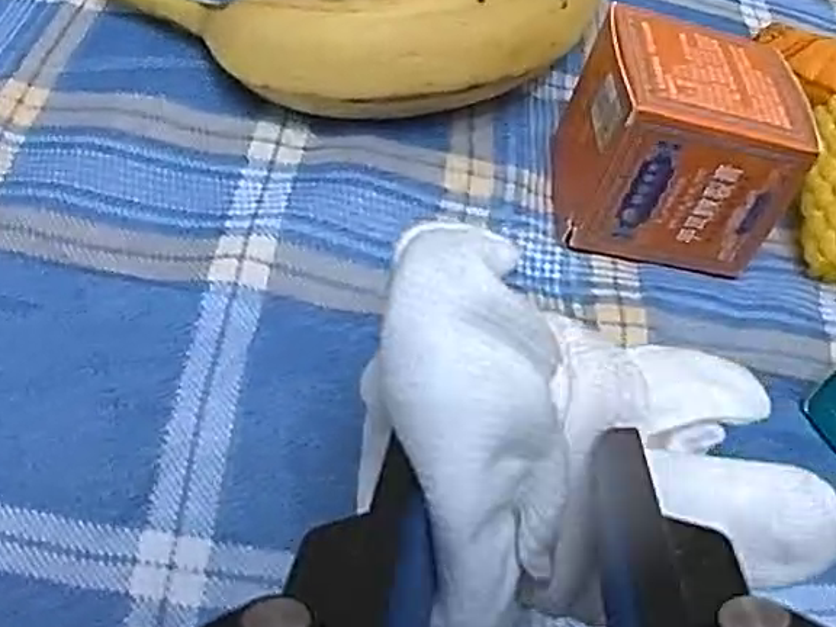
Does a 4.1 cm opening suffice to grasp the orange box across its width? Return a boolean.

false

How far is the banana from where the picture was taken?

20.5 cm

